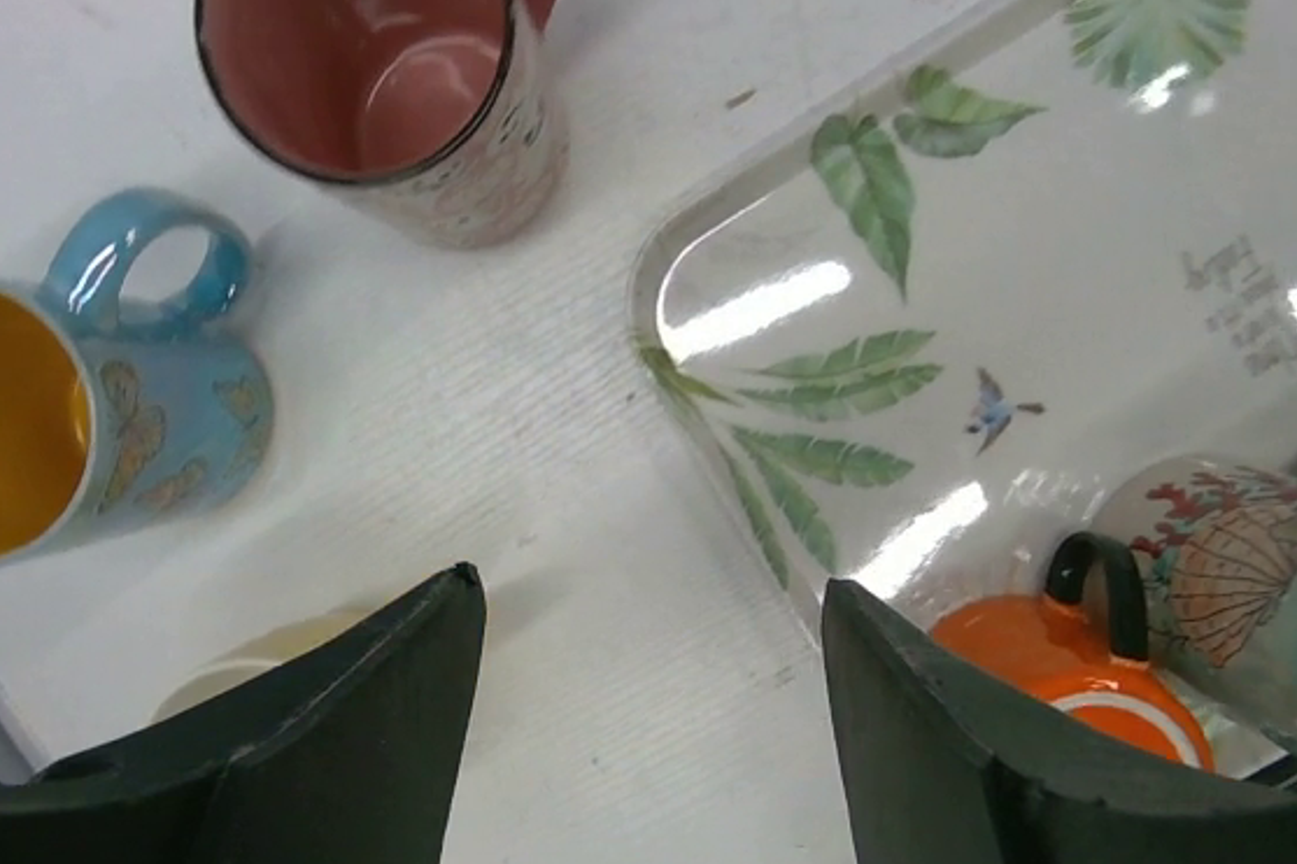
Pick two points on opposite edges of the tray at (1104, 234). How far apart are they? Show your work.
True span ≈ 19.1 cm
Opposite edges: (946, 30), (1206, 447)
Span in the image = √((1206 − 946)² + (447 − 30)²) = 491 px
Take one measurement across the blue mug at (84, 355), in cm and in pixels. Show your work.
True span ≈ 9.1 cm
Opposite edges: (67, 239), (112, 534)
Span in the image = √((112 − 67)² + (534 − 239)²) = 298 px
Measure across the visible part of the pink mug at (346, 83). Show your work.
True span ≈ 9.3 cm
Opposite edges: (210, 83), (546, 83)
Span in the image = 546 − 210 = 336 px
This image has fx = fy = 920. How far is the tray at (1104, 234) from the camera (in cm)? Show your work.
Distance from the camera = focal length × true span ÷ span in the image = 920 × 19.1 ÷ 491 = 35.8 cm
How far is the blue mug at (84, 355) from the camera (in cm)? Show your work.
Distance from the camera = focal length × true span ÷ span in the image = 920 × 9.1 ÷ 298 = 28.1 cm
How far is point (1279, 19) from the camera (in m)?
0.342
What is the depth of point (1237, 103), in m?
0.345
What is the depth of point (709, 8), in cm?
35.2
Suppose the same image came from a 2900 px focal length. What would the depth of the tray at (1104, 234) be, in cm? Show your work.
Distance from the camera = focal length × true span ÷ span in the image = 2900 × 19.1 ÷ 491 = 112.8 cm
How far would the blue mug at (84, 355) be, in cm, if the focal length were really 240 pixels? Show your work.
Distance from the camera = focal length × true span ÷ span in the image = 240 × 9.1 ÷ 298 = 7.3 cm
